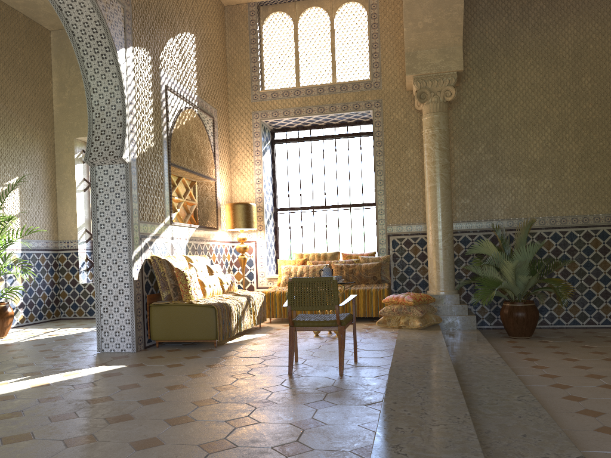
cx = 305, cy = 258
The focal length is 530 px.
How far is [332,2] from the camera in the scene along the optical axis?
1321cm

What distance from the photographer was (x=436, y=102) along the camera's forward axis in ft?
38.0

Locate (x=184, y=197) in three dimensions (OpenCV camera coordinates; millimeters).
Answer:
(-2605, -1312, 11391)

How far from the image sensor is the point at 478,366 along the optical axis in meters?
7.51

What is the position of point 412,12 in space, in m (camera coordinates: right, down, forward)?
(2.21, -5.10, 10.96)

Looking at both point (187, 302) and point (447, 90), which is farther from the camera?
point (447, 90)

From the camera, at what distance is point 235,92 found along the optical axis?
1349 centimetres

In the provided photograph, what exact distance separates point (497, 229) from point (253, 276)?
19.7 ft

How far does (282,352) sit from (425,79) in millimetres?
7000

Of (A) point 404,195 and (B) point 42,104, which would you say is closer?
(A) point 404,195

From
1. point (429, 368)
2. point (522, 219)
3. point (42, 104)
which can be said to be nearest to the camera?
point (429, 368)

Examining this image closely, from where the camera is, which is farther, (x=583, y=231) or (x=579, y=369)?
(x=583, y=231)

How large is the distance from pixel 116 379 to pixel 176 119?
18.8 ft

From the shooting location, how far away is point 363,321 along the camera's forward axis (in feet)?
38.1

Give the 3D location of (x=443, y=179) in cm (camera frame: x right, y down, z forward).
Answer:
(302, -173, 1158)

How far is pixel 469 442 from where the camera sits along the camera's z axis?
4.01 m

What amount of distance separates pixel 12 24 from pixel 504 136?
1233 centimetres

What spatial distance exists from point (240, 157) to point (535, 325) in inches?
313

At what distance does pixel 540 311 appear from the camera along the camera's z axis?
12.1 m

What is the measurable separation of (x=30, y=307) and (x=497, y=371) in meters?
11.5

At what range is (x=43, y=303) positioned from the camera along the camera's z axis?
45.7ft

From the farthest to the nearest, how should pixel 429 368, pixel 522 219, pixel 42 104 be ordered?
pixel 42 104, pixel 522 219, pixel 429 368

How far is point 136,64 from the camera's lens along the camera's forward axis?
29.7 ft
